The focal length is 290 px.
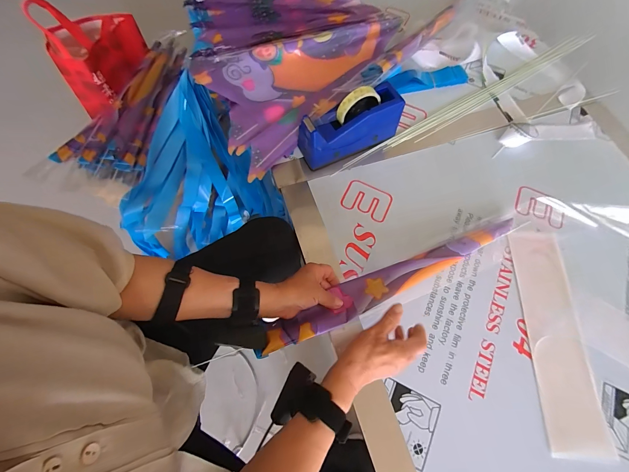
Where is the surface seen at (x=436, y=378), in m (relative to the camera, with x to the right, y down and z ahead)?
(0.193, 0.225, 0.458)

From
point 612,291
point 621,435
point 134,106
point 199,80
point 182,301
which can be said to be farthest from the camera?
point 134,106

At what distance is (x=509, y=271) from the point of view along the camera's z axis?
0.53m

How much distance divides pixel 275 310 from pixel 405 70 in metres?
0.63

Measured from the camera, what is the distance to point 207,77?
0.64 metres

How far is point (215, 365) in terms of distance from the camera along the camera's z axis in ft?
2.79

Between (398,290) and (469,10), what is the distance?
0.85 m

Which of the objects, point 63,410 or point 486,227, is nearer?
point 63,410

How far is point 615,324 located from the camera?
0.49 meters

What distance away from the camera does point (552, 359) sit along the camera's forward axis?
1.535 feet

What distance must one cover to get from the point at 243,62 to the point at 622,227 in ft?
2.65

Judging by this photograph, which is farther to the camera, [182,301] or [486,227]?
[486,227]

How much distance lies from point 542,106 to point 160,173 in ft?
3.20

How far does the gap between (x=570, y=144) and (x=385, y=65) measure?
0.44 metres

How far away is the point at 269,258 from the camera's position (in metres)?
0.53

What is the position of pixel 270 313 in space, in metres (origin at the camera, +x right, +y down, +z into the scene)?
(-0.061, 0.109, 0.406)

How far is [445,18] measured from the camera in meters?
0.71

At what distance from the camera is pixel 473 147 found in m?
0.63

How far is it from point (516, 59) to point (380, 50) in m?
0.38

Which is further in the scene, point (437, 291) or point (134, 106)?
point (134, 106)

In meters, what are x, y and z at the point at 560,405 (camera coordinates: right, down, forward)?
(0.379, 0.261, 0.449)

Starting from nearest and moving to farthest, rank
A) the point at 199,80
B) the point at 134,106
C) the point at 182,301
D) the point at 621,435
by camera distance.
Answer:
the point at 182,301
the point at 621,435
the point at 199,80
the point at 134,106

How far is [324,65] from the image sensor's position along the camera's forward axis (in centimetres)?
67.1
